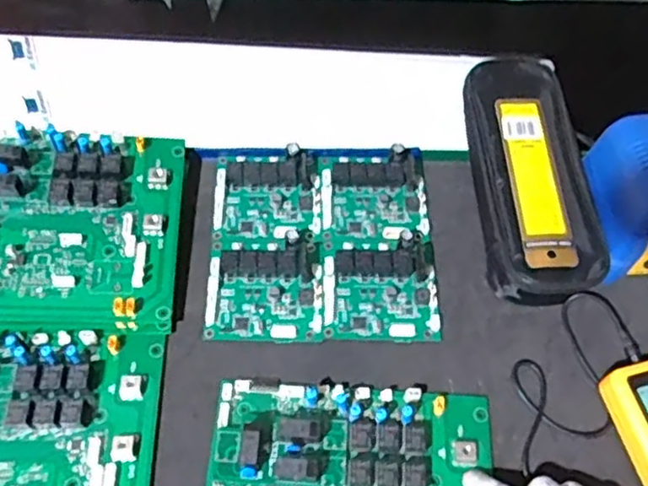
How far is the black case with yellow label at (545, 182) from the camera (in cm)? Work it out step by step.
Edge pixels: (518, 58), (552, 304)
True size ≈ 21.7 cm
Size in the image = √((552 − 518)² + (304 − 58)²) = 248 px
Focal length ≈ 650 px
Distance from the camera = focal length × true size ÷ size in the image = 650 × 21.7 ÷ 248 = 56.9 cm
